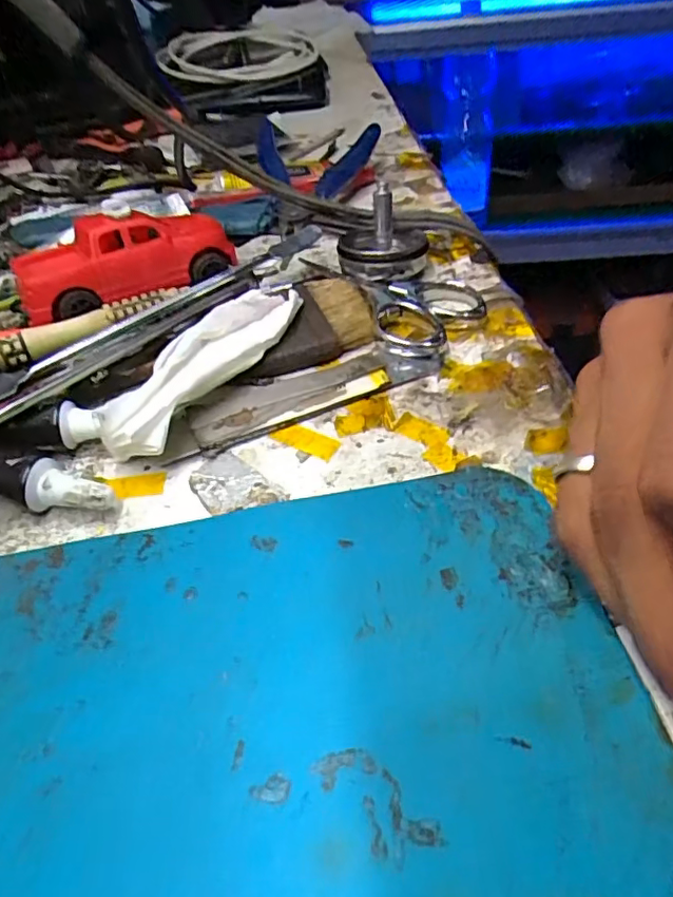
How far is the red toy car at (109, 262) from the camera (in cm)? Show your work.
Edges: (15, 286), (223, 229)
Real size ≈ 9.6 cm
Size in pixels = √((223 − 15)² + (286 − 229)²) = 216 px
Focal length ≈ 610 px
Distance = focal length × real size / size in pixels = 610 × 9.6 / 216 = 27.1 cm
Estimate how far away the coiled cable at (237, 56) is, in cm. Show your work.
Edges: (157, 62), (319, 52)
Real size ≈ 14.9 cm
Size in pixels = √((319 − 157)² + (62 − 52)²) = 162 px
Distance = focal length × real size / size in pixels = 610 × 14.9 / 162 = 56.1 cm
